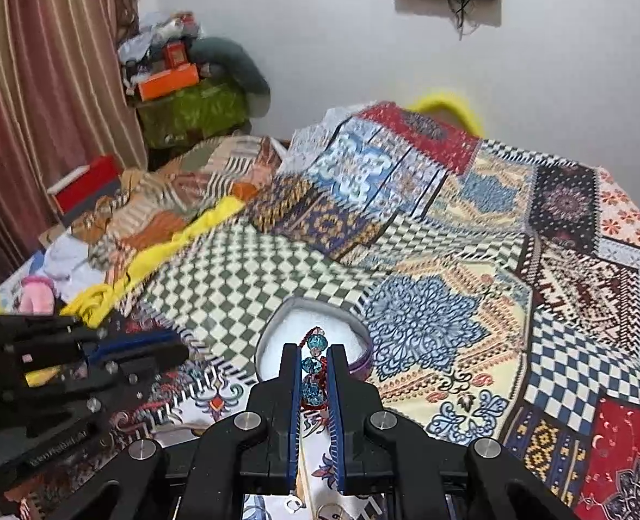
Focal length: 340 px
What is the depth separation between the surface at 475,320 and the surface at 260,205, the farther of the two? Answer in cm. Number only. 26.4
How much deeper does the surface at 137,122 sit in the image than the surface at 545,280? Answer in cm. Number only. 119.1
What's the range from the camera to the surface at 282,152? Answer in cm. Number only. 97.7
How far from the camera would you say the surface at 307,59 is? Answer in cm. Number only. 137.7
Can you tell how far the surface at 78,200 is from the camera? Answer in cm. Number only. 98.6
